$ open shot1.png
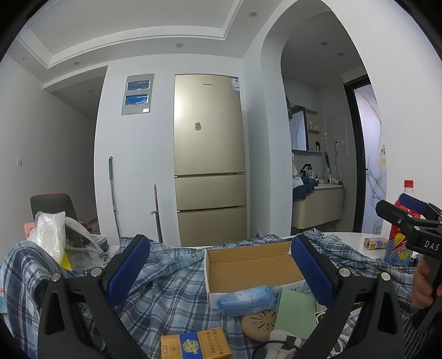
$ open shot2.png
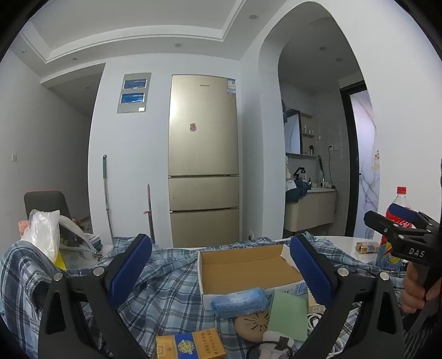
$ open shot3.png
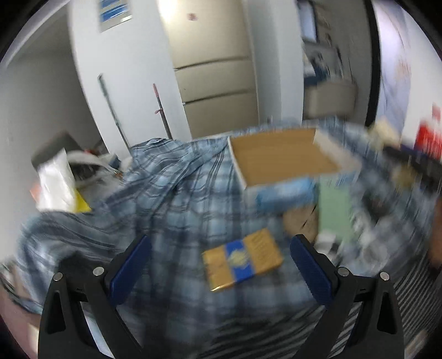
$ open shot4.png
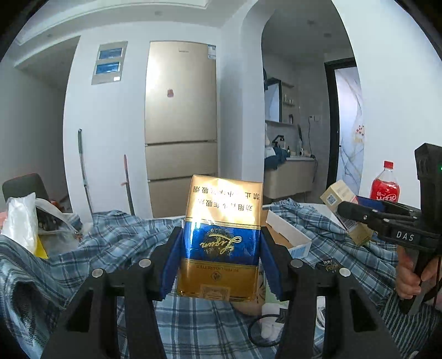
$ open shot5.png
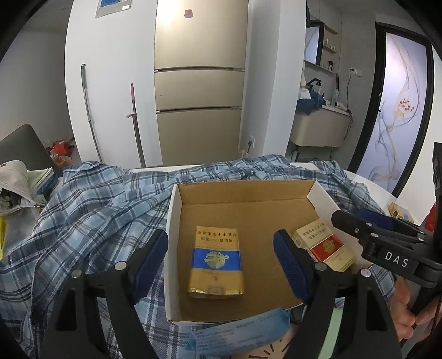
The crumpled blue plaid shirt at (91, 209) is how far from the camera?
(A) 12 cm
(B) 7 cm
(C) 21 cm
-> C
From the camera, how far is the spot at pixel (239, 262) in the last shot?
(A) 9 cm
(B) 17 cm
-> B
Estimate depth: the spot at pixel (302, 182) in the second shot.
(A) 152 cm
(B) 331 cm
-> A
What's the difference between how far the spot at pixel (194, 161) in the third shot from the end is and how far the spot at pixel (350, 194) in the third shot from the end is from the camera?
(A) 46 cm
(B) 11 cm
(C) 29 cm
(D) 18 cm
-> B
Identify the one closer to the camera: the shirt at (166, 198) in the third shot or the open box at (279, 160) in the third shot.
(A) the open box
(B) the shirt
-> B
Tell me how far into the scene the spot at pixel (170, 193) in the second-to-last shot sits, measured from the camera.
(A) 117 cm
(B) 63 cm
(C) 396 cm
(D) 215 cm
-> A
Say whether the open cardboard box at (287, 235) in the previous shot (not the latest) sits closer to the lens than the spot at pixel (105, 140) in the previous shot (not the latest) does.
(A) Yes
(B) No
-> A
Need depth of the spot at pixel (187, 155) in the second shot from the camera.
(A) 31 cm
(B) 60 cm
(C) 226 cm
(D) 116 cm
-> D
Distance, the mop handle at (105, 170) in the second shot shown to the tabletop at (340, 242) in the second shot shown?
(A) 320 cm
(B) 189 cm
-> B
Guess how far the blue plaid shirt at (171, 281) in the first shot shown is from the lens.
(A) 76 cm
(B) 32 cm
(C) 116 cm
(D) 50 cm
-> B
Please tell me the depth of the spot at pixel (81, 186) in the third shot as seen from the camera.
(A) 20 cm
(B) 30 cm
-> B
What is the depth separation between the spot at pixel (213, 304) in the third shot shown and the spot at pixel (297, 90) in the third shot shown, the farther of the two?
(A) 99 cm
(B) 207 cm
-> A
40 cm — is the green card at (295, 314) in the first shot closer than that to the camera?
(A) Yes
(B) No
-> A
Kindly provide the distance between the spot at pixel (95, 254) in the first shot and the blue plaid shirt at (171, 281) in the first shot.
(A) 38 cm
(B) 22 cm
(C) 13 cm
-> B
